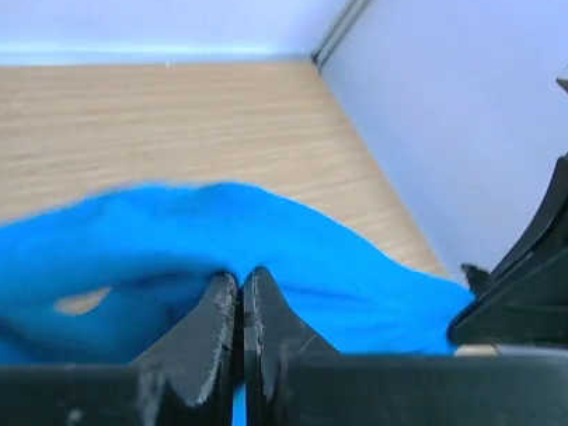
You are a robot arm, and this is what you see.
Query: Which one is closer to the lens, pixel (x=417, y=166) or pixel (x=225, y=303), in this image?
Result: Pixel (x=225, y=303).
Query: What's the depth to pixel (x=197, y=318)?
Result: Roughly 104 millimetres.
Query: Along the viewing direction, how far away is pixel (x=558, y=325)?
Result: Roughly 311 millimetres.
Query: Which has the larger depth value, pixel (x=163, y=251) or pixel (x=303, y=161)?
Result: Pixel (x=303, y=161).
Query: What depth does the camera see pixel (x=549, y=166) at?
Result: Roughly 871 millimetres.
